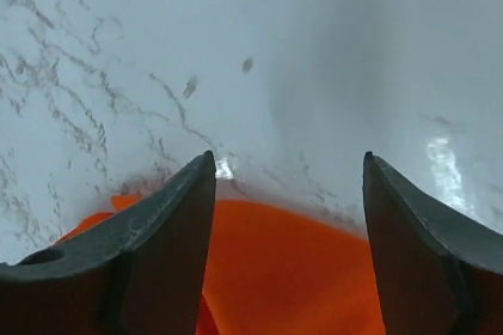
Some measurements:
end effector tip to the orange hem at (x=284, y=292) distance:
2.6 inches.
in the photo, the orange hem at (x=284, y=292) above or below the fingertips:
Below.
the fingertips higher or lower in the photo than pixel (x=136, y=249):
Higher.
